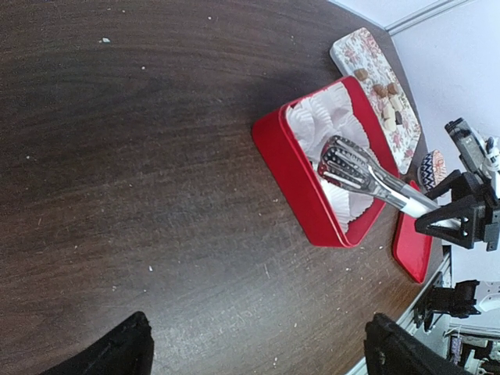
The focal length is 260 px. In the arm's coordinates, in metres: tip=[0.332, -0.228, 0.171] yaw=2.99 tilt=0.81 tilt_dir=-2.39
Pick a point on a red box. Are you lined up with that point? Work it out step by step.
Red box: pixel (287, 162)
Where the gripper would land, going straight down: (163, 278)
Offset right in the image ≈ 0.116 m
Offset up in the image ≈ 0.122 m
Image right, in the arm's axes = (cos(yaw), sin(yaw)) = (cos(2.99), sin(2.99)) = (-0.989, 0.151)
Image up, in the arm's axes = (-sin(yaw), cos(yaw)) = (-0.151, -0.989)
Move = offset right · image right + offset up · image up = 0.116 · (-0.989, 0.151) + 0.122 · (-0.151, -0.989) = (-0.133, -0.103) m
Target = tip + move = (0.332, -0.228) + (-0.133, -0.103) = (0.199, -0.331) m
Distance to move = √((-0.133)² + (-0.103)²) = 0.168 m
Lined up (within 0.02 m)? 0.168 ≥ 0.02, so no
